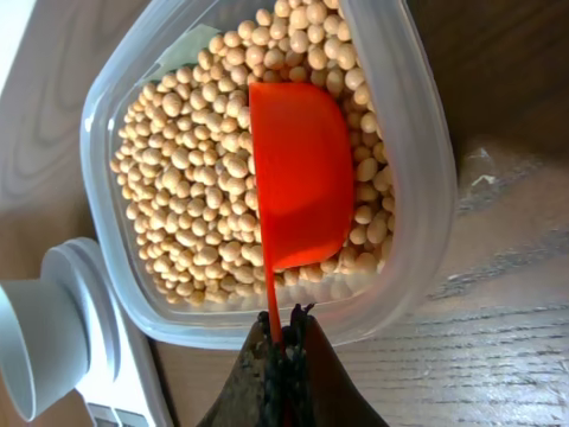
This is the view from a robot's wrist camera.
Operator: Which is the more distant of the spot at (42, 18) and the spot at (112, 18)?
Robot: spot at (42, 18)
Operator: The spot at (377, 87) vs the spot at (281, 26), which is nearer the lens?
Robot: spot at (377, 87)
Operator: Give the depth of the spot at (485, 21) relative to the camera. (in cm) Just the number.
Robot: 12.8
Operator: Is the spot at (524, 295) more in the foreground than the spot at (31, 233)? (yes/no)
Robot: Yes.
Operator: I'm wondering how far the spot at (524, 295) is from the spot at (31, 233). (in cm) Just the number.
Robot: 57.5
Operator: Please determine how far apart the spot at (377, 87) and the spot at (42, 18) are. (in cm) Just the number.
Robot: 42.4
